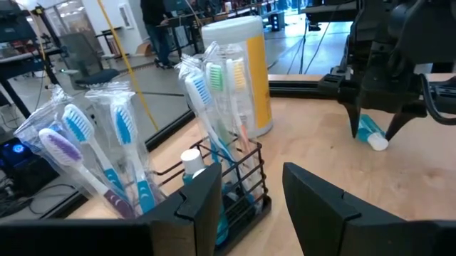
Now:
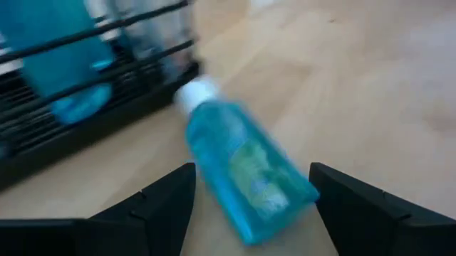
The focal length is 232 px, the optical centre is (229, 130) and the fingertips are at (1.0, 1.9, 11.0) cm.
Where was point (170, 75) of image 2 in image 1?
[257, 208]
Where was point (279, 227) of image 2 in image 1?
out of view
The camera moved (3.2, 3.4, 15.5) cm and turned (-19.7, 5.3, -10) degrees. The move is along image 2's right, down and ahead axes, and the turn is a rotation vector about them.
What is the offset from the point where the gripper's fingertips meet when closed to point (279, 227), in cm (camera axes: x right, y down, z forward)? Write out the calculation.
Match in image 1: out of view, so can't triangulate
Depth by eye: about 9.0 cm
Right of the camera = (x - centre x) * depth / focal length = (279 - 229) * 9.0 / 232 = 1.9 cm
Down from the camera = (y - centre y) * depth / focal length = (227 - 130) * 9.0 / 232 = 3.8 cm
From the fingertips = (right, down, depth) - fingertips = (1.9, 3.8, 9.0) - (1.0, 1.9, 11.0) = (0.9, 1.9, -2.0) cm
Between the fingers? maybe
